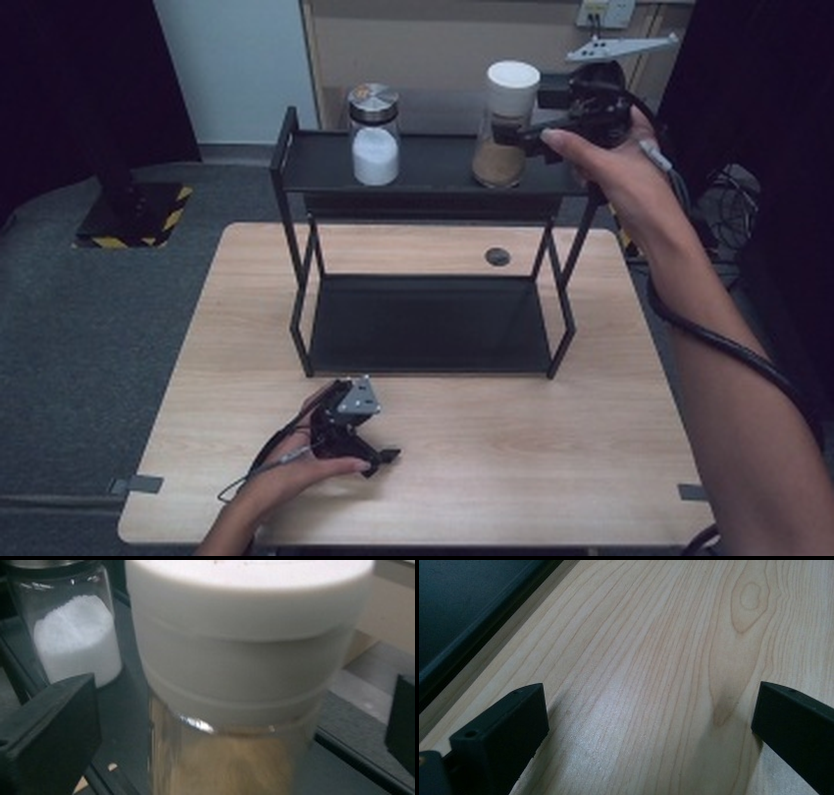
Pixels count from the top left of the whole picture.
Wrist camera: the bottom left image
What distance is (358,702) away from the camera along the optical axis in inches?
59.77

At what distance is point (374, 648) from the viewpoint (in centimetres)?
184.7

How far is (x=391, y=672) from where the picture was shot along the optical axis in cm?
168.0

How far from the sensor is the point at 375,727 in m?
1.397

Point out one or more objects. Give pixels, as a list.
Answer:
- jar [244,671]

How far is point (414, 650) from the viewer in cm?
125.1
